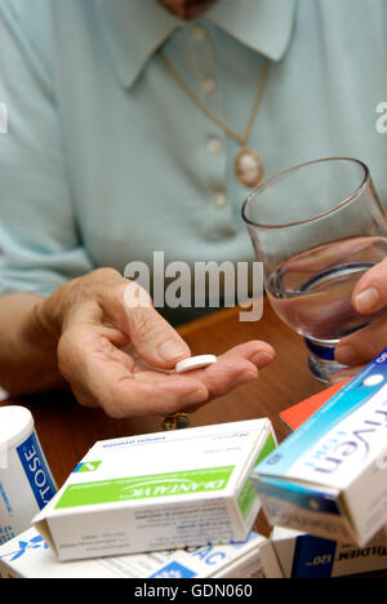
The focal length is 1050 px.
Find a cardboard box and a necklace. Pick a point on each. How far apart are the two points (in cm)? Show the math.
Cardboard box: pixel (160, 492), depth ~ 49.3 cm
Necklace: pixel (247, 154), depth ~ 80.3 cm
Difference in the image plane ~ 21.0 cm
Depth difference = 80.3 - 49.3 = 31.0 cm
Distance = sqrt(difference in the image plane**2 + depth difference**2) = sqrt(21.0**2 + 31.0**2) = 37.4 cm
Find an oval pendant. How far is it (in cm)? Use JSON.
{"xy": [248, 168], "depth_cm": 80.3}
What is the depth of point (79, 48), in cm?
80.4
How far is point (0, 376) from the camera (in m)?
0.75
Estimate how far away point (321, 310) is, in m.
0.57
